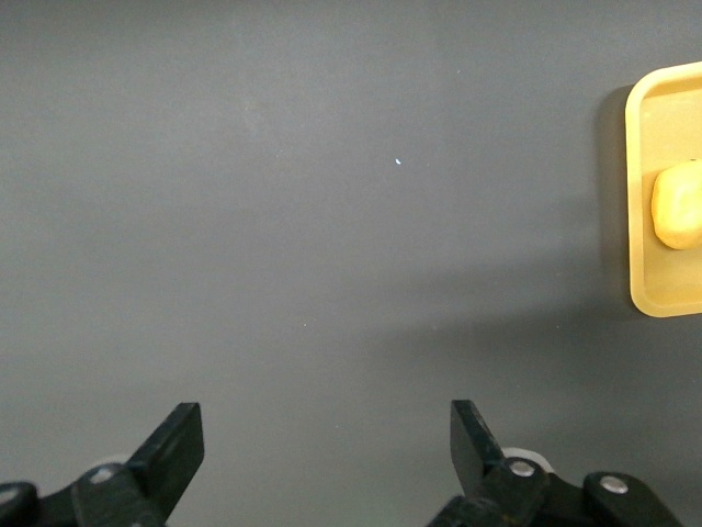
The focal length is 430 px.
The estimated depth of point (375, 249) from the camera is 50.8 centimeters.
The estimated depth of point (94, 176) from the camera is 50.9 centimeters.
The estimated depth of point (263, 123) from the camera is 48.4 centimeters.
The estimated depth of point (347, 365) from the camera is 54.1 centimeters.
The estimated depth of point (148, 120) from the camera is 49.1 centimeters.
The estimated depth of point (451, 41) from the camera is 45.5 centimeters.
